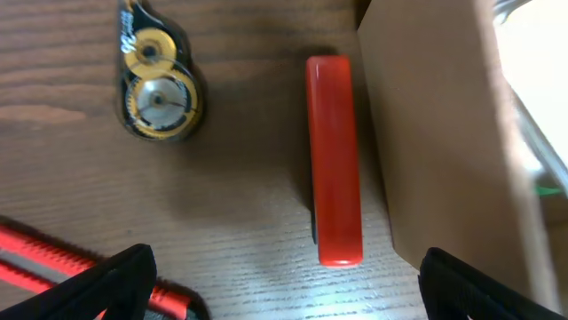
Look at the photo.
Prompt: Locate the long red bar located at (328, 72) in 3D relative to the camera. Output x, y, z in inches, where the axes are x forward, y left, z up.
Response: 5.5, -0.8, 1.7

